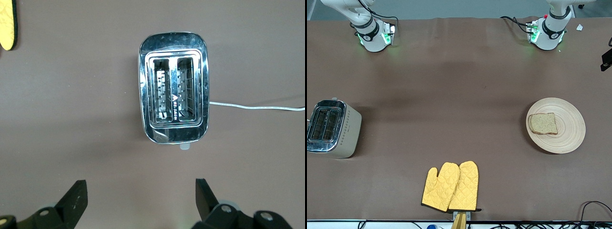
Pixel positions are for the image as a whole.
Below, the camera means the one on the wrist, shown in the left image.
- nearer the camera, the toaster near [173, 88] or the spot at [12, 179]: the toaster near [173, 88]
- sensor-to-spot at [96, 8] distance: 21.6 in
- measured distance the spot at [36, 79] to the toaster near [173, 88]: 17.9 in
- depth at the spot at [285, 157]: 24.1 in
- the spot at [36, 79] depth value: 23.0 in
- measured depth of the spot at [182, 15]: 21.5 in
